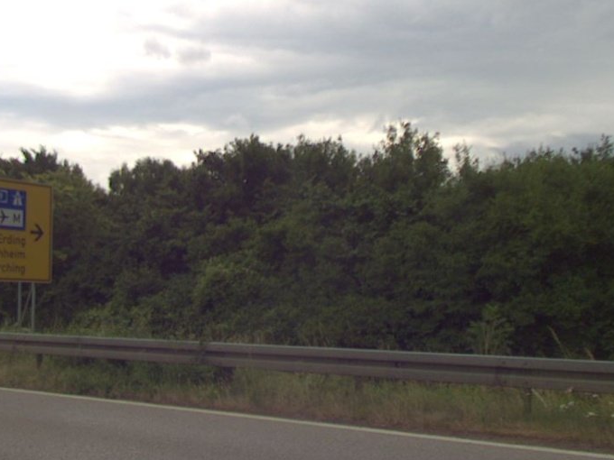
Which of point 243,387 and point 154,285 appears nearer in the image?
point 243,387

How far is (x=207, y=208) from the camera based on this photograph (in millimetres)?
28134

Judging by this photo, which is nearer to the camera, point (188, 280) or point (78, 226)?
point (188, 280)

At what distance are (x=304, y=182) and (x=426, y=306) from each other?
8587 mm

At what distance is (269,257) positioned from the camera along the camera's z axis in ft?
79.6

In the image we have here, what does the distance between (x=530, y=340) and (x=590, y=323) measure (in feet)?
4.17

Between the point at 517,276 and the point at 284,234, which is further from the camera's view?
the point at 284,234

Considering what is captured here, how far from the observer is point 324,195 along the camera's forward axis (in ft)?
81.5

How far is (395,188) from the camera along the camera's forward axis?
26.1 m

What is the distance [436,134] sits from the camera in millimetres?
27197

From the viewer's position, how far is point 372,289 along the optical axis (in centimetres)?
2189

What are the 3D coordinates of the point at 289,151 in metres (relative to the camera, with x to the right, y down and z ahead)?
(-0.62, -2.34, 28.29)

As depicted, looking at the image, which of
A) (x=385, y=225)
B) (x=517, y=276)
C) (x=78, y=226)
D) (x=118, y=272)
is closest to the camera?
(x=517, y=276)

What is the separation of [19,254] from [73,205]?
505 inches

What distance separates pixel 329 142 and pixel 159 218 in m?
6.27

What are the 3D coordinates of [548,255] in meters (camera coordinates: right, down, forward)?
(4.89, 0.53, 19.49)

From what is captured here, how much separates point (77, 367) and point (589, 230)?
37.6ft

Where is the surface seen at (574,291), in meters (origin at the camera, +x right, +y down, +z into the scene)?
(5.36, 1.25, 19.30)

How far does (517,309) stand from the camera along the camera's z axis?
1975cm

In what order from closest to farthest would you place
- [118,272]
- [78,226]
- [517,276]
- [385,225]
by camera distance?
[517,276], [385,225], [118,272], [78,226]

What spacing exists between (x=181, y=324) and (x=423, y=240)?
6.60 metres

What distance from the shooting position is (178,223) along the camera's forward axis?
26.7 m

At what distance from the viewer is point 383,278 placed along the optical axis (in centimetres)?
2168
